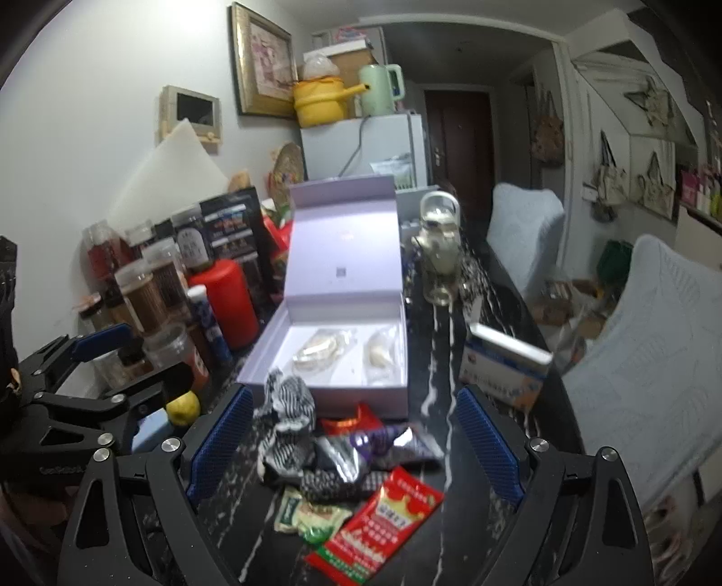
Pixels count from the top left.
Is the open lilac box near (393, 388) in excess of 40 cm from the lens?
no
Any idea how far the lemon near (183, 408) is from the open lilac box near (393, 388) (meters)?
0.286 m
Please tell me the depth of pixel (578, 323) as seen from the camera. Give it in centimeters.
120.1 cm
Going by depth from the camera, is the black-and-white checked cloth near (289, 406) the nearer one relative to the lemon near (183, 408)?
yes
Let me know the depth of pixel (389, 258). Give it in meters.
0.508 m
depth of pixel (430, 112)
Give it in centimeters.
299.1 cm
